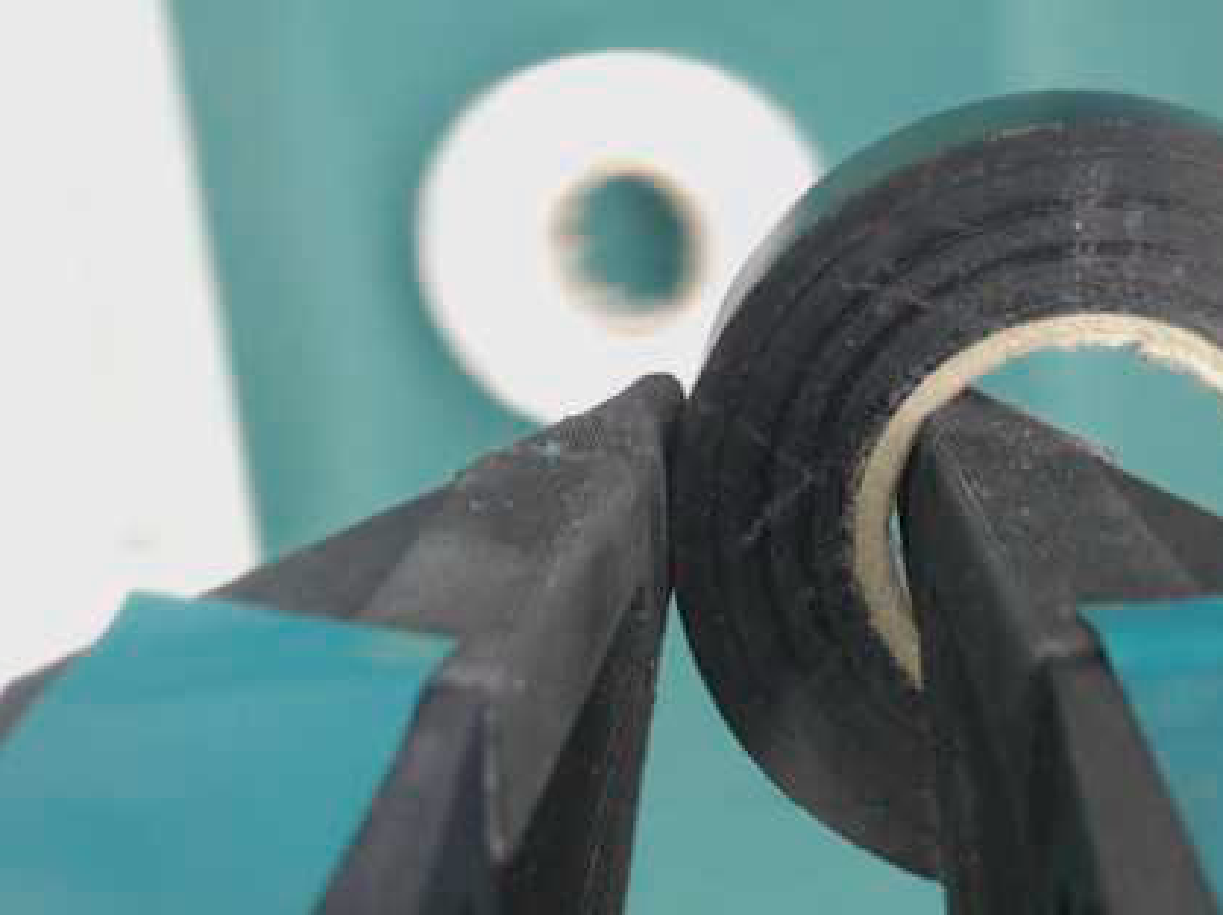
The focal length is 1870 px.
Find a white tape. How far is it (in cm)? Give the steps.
Location: (582, 118)
Endpoints: (487, 392), (689, 59)
Apparent span = sqrt((689 - 487)^2 + (392 - 59)^2) = 389 px
True span ≈ 7.7 cm
Depth = focal length * true span / apparent span = 1870 * 7.7 / 389 = 37.0 cm
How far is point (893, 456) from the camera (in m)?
0.141
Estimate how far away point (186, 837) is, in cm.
7.6
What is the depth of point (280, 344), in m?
0.389
